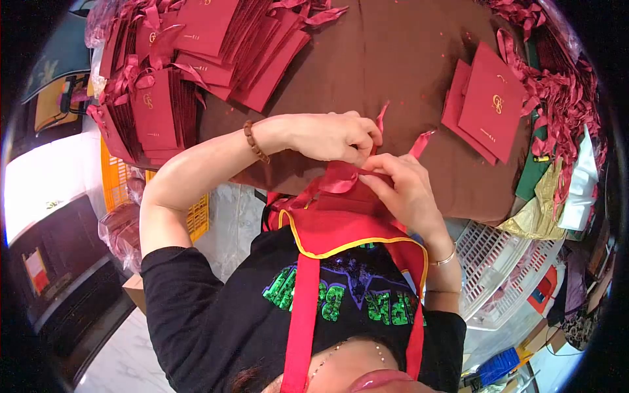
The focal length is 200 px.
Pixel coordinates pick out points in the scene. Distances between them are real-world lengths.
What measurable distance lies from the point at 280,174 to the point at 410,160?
198 mm

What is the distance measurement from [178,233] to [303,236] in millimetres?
152

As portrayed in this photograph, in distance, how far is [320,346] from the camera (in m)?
0.15

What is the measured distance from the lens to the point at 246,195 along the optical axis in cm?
93.7

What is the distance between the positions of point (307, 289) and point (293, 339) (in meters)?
0.06

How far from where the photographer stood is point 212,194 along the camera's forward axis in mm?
962

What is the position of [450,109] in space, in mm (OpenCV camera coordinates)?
(204, -136, 231)

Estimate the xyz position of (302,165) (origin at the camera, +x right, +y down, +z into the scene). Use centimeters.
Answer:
(-1.9, -5.2, 30.9)

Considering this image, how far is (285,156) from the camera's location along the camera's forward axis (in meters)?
0.30

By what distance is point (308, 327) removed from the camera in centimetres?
16.3

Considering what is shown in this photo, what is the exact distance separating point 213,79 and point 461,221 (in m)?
1.14

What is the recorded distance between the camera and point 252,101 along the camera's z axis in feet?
0.86

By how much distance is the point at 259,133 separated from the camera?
18.6 centimetres

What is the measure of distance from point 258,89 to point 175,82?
0.460 ft

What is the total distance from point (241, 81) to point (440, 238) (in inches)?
13.46

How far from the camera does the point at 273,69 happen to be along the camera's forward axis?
0.24 m

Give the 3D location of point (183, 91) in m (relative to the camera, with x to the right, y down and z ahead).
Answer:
(-0.215, -0.177, 0.242)

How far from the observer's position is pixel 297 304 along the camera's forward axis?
18.2 centimetres
